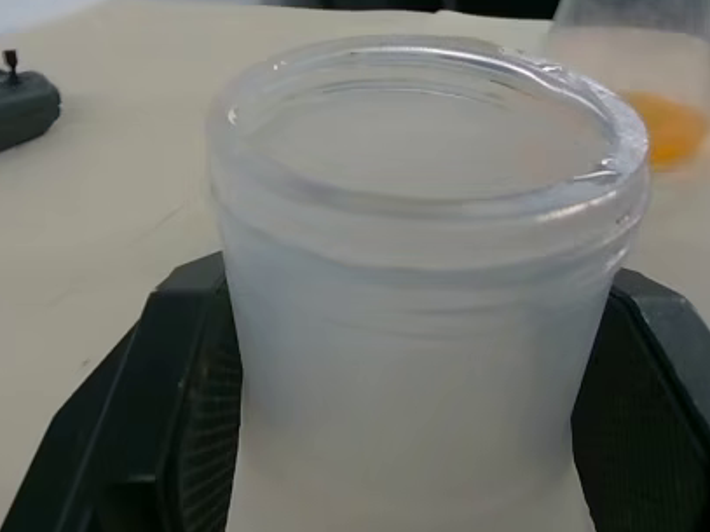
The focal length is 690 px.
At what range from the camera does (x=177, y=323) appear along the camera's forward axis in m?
0.072

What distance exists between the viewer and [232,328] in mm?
81

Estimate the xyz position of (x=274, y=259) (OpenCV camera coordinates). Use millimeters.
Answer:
(-8, -1, 68)

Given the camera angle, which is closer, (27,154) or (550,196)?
(550,196)

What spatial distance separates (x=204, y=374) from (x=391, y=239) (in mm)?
23

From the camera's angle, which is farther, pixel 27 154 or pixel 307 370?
pixel 27 154

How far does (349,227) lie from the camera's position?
0.063 metres

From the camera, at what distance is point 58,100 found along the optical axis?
0.456 metres

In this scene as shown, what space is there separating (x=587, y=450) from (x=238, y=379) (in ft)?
0.134

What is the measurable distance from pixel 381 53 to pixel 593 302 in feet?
0.148

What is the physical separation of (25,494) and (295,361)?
0.028m

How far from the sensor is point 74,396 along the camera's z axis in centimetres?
6.6

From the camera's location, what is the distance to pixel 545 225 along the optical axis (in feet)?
0.208

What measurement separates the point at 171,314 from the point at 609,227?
4.6 centimetres

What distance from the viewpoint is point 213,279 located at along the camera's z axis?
3.12 inches

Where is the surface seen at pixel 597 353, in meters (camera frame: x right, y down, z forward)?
(0.027, 0.010, 0.078)

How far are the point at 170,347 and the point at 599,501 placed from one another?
0.160 ft

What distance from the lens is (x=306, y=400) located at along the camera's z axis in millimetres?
77

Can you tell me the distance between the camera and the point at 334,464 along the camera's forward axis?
3.17 inches

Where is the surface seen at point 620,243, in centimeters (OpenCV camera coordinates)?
(2.7, -0.2, 7.1)
